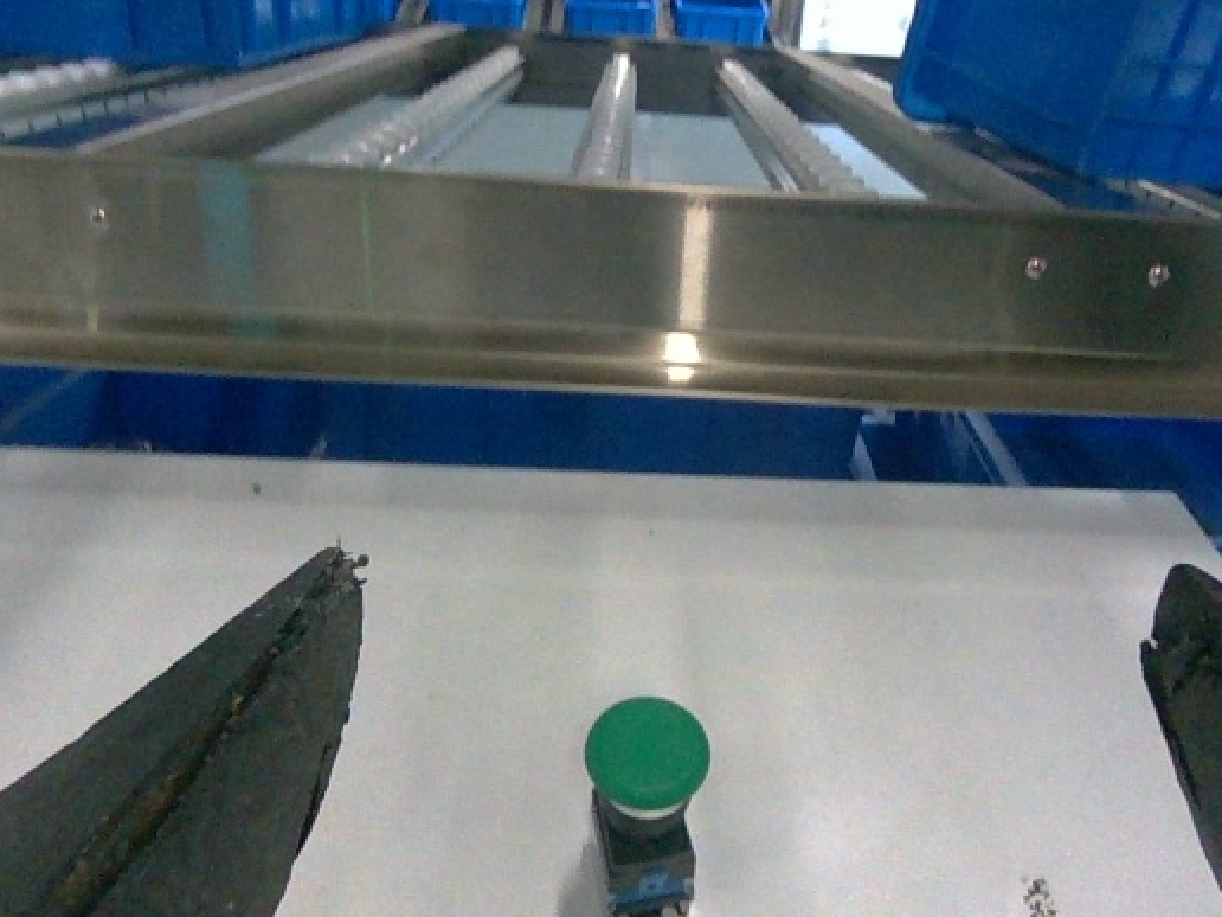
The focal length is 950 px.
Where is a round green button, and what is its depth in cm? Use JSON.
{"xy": [645, 742], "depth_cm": 28.3}
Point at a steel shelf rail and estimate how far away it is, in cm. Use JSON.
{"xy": [24, 254], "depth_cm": 41.3}
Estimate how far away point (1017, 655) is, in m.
0.430
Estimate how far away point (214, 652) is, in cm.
7.9
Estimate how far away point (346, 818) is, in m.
0.341
